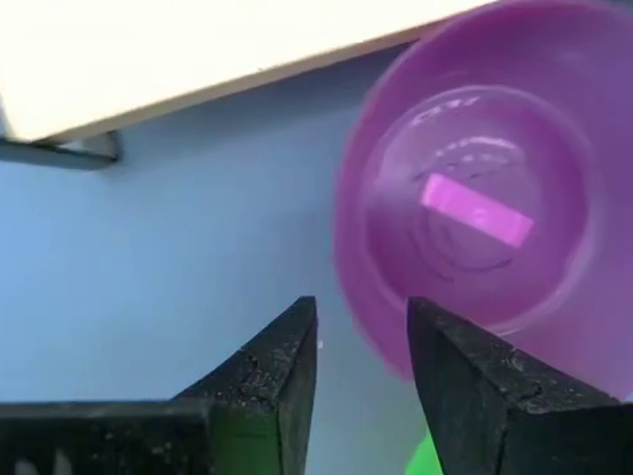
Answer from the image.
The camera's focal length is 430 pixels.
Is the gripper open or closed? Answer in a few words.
Open, with a gap between the fingers

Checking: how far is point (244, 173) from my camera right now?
Approx. 0.166m.

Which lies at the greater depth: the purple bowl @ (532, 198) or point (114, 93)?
The purple bowl @ (532, 198).

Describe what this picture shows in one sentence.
Two dark gripper fingers reach in from the bottom toward a purple bowl holding a small pink block, with a pale board at the top and a blue-grey surface below.

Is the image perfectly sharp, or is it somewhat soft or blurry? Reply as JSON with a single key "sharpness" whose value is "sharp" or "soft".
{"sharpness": "soft"}

